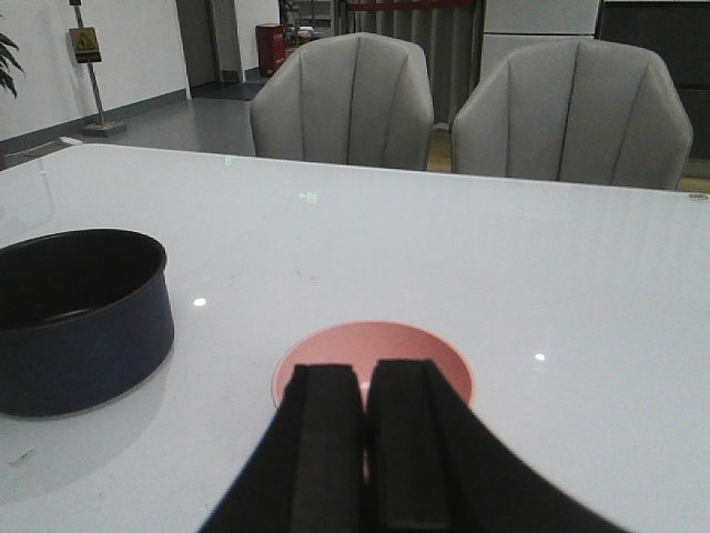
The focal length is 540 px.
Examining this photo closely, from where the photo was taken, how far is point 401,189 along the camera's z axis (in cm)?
85.6

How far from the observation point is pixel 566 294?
0.568 meters

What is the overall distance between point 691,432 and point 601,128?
0.961 meters

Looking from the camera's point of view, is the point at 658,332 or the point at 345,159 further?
the point at 345,159

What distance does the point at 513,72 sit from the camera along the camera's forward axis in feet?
4.104

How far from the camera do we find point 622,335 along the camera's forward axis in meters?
0.503

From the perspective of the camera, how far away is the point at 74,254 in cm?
52.8

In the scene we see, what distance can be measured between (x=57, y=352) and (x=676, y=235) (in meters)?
0.685

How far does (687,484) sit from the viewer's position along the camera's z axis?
35.7 centimetres

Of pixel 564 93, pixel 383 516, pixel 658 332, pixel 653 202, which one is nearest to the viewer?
pixel 383 516

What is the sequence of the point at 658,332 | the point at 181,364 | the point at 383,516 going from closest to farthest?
the point at 383,516 → the point at 181,364 → the point at 658,332

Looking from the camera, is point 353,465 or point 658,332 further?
point 658,332

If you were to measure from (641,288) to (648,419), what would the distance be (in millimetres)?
208

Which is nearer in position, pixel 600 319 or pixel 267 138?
pixel 600 319

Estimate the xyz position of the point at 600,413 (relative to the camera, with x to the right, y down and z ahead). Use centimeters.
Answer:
(18.8, 12.0, 41.5)

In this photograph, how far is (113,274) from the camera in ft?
1.787

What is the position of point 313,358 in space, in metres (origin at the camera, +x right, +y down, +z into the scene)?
(-0.029, 0.078, 0.409)

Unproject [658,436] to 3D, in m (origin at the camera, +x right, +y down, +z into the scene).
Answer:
(0.219, 0.131, 0.393)

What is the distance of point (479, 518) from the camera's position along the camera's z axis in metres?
0.068

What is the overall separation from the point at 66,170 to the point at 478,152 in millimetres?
844

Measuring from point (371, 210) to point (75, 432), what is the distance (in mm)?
484

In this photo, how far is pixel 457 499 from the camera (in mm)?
76

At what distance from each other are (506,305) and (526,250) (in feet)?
0.443
